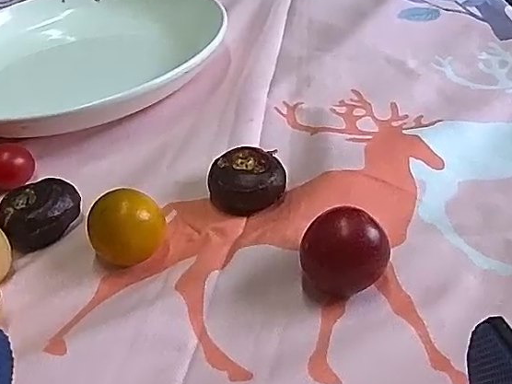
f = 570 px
<question>To start with the rightmost of the two items in the image, which should the arm pick up, the dark fruit at (x=247, y=180) or the yellow-orange fruit at (x=127, y=226)?</question>
<answer>The dark fruit.</answer>
<question>Want the red fruit at (x=343, y=252) closer to the image centre? Push it from which side, right or left?</question>
<answer>Right.</answer>
<question>After the wrist spins the camera 180 degrees about its viewing axis, where does the yellow-orange fruit at (x=127, y=226) appear, left or right?</question>
<answer>Right.</answer>
<question>If you numbered the red fruit at (x=343, y=252) and the dark fruit at (x=247, y=180) from right to left, which would get number 1: the red fruit at (x=343, y=252) or the dark fruit at (x=247, y=180)?</question>
<answer>The red fruit.</answer>
<question>Should the camera swing left or right to carry the empty white plate at (x=75, y=54) away from the centre of the view?</question>
<answer>Right.</answer>
<question>If you slide a card upward over the picture from the bottom, which of the red fruit at (x=343, y=252) or the dark fruit at (x=247, y=180) disappears later?</question>
<answer>The dark fruit.</answer>
